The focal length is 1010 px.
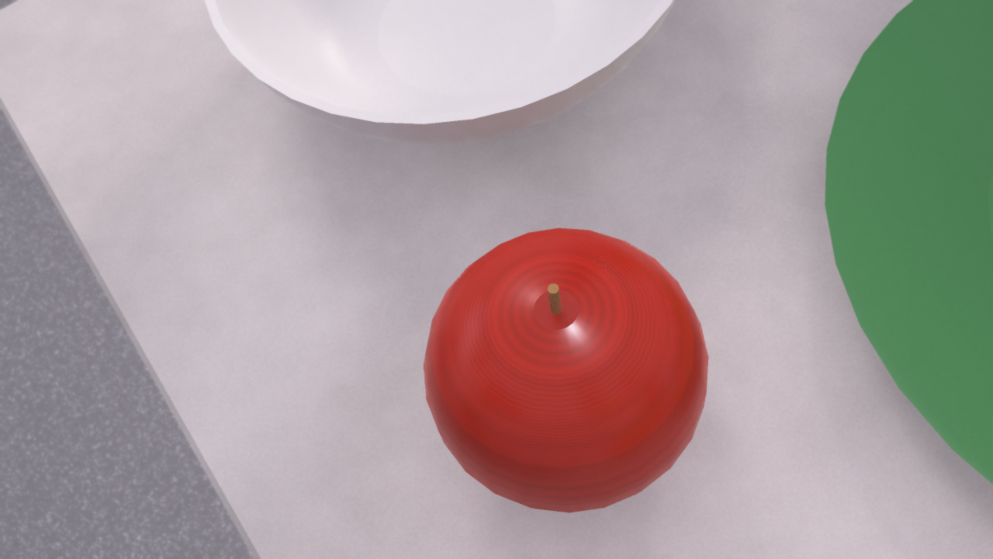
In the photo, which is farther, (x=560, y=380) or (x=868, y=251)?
(x=868, y=251)

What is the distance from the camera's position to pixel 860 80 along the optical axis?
1.030 feet

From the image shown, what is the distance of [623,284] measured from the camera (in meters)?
0.235

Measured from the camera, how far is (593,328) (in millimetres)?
228

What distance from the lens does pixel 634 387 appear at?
0.741 ft

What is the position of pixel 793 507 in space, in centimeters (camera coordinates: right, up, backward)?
(7.9, -6.1, -26.8)

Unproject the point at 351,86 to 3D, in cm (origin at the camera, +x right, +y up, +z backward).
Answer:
(-5.0, 6.6, -34.5)

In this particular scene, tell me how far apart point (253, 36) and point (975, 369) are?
239 millimetres

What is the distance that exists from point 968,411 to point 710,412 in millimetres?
66

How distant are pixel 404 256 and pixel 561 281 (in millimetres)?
98

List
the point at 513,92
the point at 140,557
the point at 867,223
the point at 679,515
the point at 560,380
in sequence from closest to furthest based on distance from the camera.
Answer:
the point at 560,380, the point at 679,515, the point at 867,223, the point at 513,92, the point at 140,557

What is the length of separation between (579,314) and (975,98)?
168mm

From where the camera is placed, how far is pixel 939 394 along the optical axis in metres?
0.264

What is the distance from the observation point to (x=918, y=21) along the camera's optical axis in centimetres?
32.3

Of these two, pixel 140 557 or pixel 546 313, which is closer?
pixel 546 313

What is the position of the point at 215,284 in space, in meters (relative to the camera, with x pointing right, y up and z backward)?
(-0.091, -0.002, -0.324)

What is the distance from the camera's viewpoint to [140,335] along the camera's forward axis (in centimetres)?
31.8

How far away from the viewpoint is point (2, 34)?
1.283 ft

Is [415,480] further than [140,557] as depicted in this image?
No

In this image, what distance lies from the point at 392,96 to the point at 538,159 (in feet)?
0.185

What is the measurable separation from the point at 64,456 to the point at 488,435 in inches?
34.66

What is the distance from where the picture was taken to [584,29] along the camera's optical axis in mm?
350

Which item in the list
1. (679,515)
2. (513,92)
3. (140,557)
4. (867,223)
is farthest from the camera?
(140,557)
